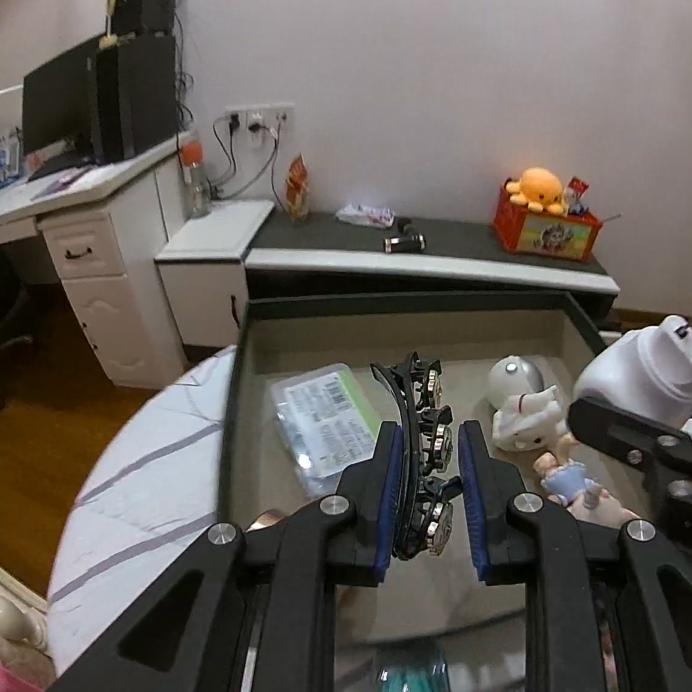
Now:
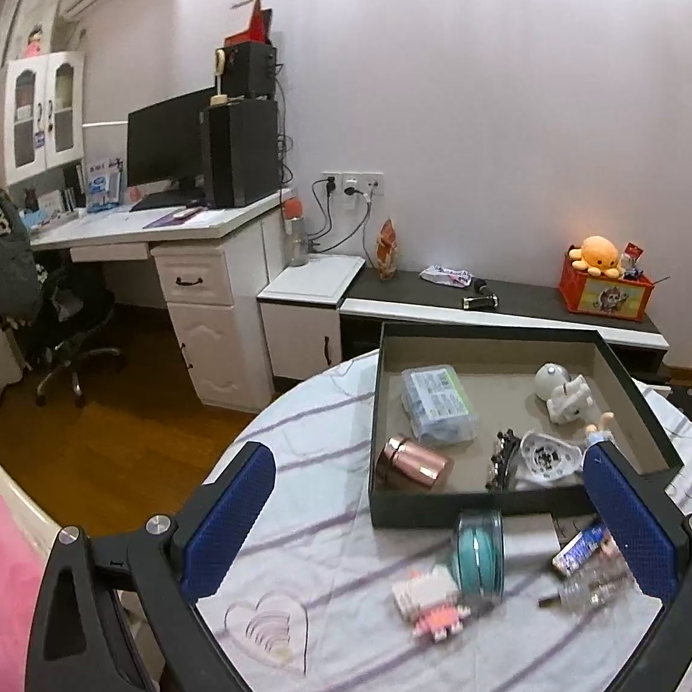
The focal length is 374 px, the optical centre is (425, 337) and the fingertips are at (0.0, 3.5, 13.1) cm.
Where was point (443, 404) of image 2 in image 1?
[340, 440]
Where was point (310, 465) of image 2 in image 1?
[161, 546]
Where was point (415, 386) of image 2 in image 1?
[291, 410]
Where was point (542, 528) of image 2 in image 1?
[508, 649]
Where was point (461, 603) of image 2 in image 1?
out of view
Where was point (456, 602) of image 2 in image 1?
out of view
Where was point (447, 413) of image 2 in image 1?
[348, 459]
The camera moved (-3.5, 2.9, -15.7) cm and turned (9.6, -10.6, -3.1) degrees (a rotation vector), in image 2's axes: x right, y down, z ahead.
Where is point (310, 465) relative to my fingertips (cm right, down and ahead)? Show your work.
Match in image 1: (161, 546)
Lens distortion: too large to triangulate
Estimated depth: about 31.9 cm
Right of the camera: about -10.7 cm
Down from the camera: about 11.9 cm
Offset = (right, down, depth) - fingertips = (-10.7, 11.9, 31.9) - (0.0, 3.5, 13.1) = (-10.7, 8.4, 18.8) cm
Between the fingers? no
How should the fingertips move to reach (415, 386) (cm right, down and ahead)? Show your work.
Match in image 1: (291, 410)
Lens distortion: small
Corrected for the turn = (291, 410) rotated by (-9.6, 10.6, 3.1) degrees = (356, 467)
Shift in y = 467 - 386 = 81 px
Pixels from centre = 467 - 337 = 130 px
Depth = (focal length * move down - pixels from centre * move ahead) / shift = (374 * 2.9 - 130 * (-15.7)) / 81 = (1084.6 - (-2041)) / 81 = 3125.6 / 81 = 38.6 cm
Right of the camera = (x - centre x) * depth / focal length = (415 - 425) * 38.6 / 374 = -1.0 cm
Down from the camera = (y - centre y) * depth / focal length = (386 - 337) * 38.6 / 374 = 5.1 cm
Offset = (right, down, depth) - fingertips = (-1.0, 5.1, 38.6) - (0.0, 3.5, 13.1) = (-1.0, 1.6, 25.5) cm
Between the fingers? no
